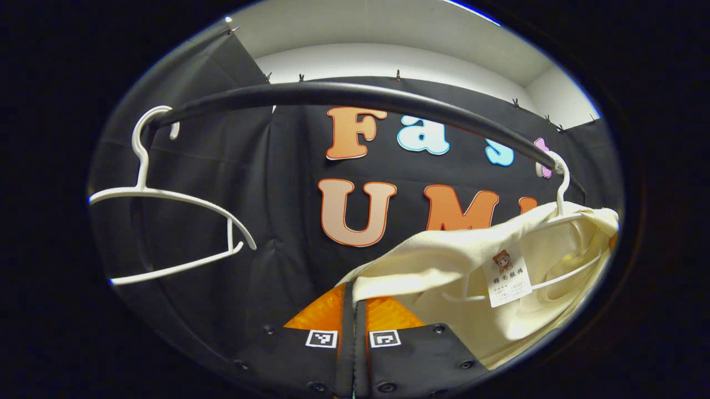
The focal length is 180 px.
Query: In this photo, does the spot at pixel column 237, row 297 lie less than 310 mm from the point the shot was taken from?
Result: No.
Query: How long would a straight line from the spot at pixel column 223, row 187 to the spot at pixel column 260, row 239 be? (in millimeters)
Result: 305
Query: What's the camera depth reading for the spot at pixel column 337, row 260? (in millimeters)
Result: 717
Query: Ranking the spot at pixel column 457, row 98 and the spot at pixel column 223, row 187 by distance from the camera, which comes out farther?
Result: spot at pixel column 457, row 98
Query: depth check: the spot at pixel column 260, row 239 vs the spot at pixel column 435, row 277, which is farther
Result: spot at pixel column 260, row 239
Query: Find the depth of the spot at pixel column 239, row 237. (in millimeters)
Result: 600
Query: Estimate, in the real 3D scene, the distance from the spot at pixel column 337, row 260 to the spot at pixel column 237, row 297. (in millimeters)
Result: 486
